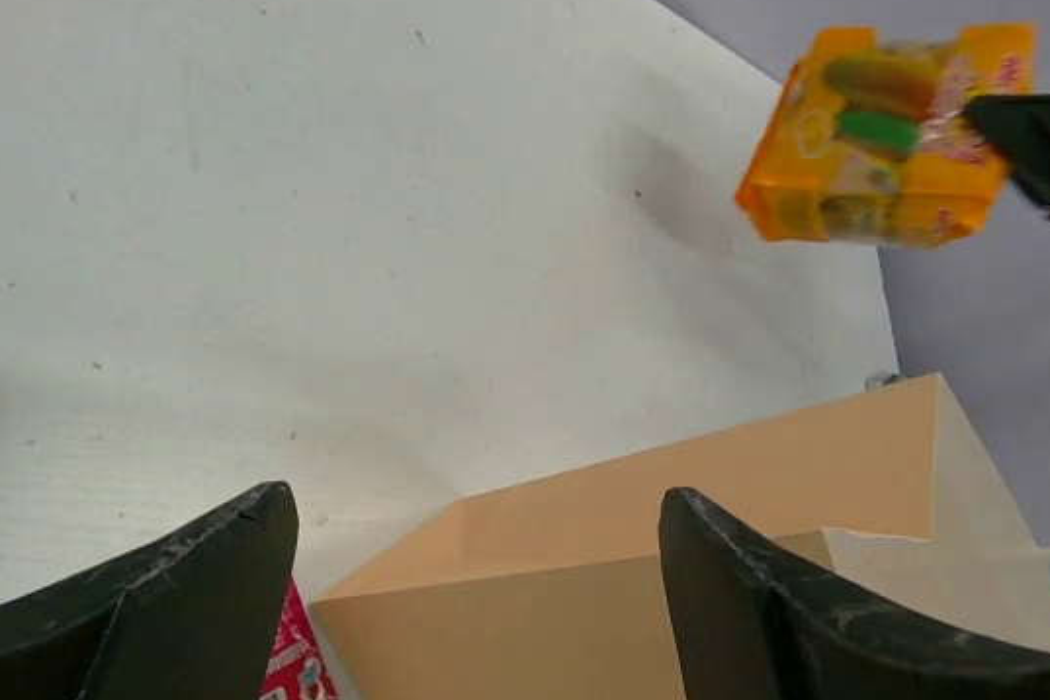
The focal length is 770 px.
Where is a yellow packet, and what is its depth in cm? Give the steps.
Position in the image: (871, 155)
Opposite edges: (880, 244), (889, 41)
Apparent span = √((889 - 880)² + (244 - 41)²) = 203 px
Physical span ≈ 13.0 cm
Depth = focal length · physical span / apparent span = 770 · 13.0 / 203 = 49.3 cm
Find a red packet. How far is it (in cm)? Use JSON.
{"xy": [296, 697], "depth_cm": 35.5}
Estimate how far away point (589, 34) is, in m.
0.623
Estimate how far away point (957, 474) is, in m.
0.218
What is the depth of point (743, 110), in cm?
74.5
